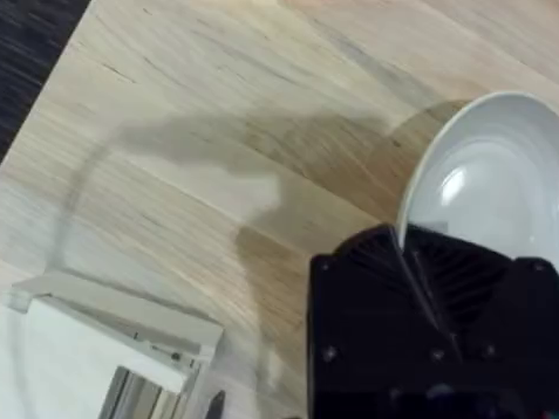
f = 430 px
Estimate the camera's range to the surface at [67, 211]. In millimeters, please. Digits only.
273
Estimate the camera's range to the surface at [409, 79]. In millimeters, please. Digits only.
274
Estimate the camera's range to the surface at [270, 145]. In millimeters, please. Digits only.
274
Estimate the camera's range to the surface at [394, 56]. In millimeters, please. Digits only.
274
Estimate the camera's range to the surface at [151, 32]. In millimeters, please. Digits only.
271
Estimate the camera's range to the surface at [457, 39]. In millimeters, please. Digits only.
274
